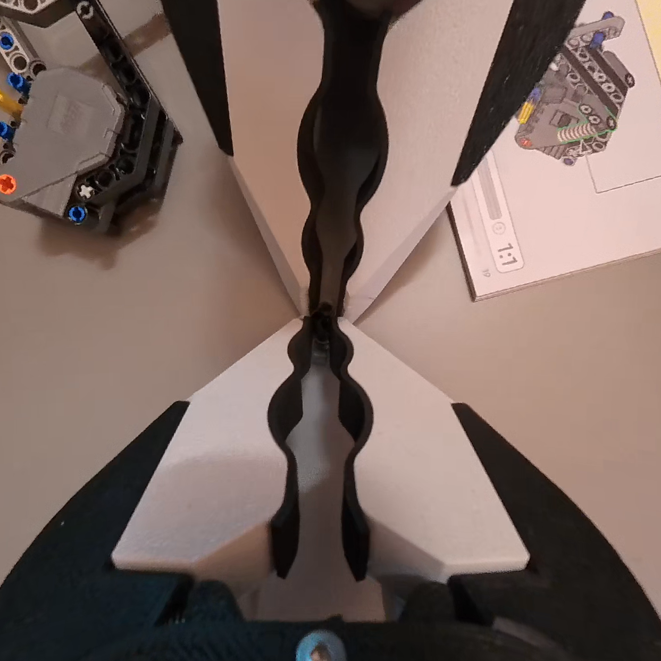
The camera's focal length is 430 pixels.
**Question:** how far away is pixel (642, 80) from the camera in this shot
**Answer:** About 0.167 metres.

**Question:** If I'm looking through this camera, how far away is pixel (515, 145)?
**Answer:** About 0.167 metres.

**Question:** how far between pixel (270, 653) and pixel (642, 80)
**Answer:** About 0.213 metres.

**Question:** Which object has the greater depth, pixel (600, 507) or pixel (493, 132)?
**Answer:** Pixel (600, 507).

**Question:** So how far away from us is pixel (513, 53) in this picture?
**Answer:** About 0.099 metres.

